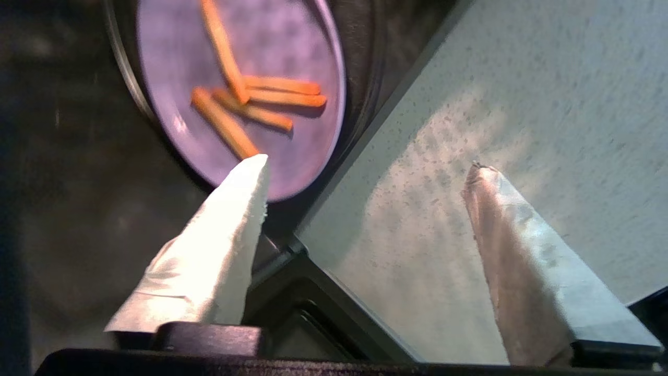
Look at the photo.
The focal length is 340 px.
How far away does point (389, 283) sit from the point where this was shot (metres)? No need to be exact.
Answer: approximately 0.34 metres
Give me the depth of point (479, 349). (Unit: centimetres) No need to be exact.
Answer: approximately 31 centimetres
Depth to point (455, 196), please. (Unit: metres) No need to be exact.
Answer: approximately 0.29 metres
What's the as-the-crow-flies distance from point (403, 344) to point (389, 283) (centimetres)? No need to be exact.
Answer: approximately 7 centimetres
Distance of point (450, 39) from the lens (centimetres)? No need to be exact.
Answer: approximately 24 centimetres
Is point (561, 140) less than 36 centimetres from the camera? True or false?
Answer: true
